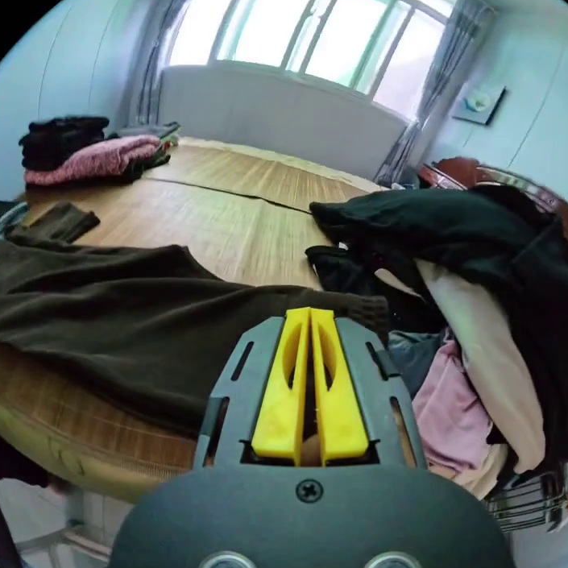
Input: Is the surface at (211,227) nearer than 20 in to the camera or not? Return JSON.
Output: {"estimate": false}
Input: closest to cam between the surface at (379,237) and the surface at (362,148)? Return JSON.
Output: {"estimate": "surface at (379,237)"}
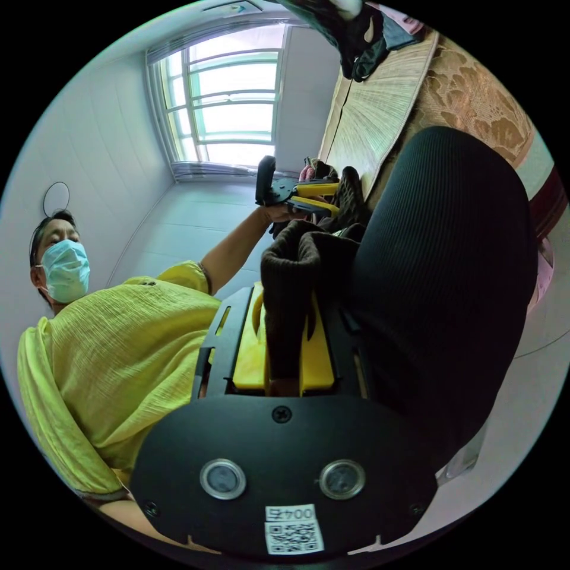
Input: Is the surface at (162,222) nearer than 60 in to the camera or not? Return JSON.
Output: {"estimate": false}
Input: closest to cam between the surface at (208,194) and the surface at (163,269)? Return JSON.
Output: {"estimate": "surface at (163,269)"}
